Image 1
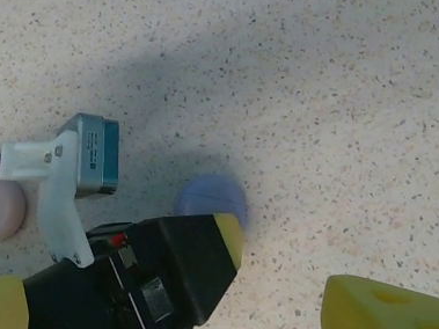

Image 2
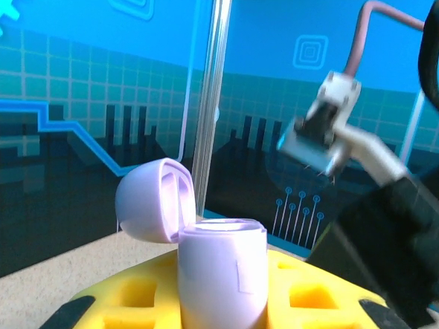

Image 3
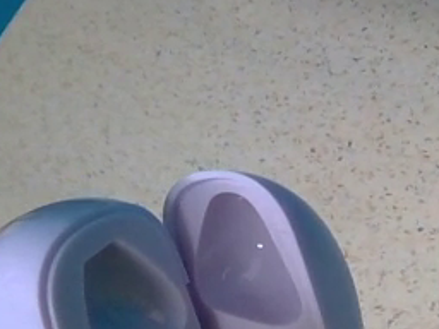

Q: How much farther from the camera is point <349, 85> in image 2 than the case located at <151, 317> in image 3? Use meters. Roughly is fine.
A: 0.07 meters
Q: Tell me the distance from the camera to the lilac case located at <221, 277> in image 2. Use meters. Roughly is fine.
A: About 0.06 meters
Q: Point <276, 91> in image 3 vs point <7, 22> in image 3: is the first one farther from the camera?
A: Nope
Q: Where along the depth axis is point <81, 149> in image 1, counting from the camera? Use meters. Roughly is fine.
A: About 0.22 meters
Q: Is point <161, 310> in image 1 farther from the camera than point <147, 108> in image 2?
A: Nope
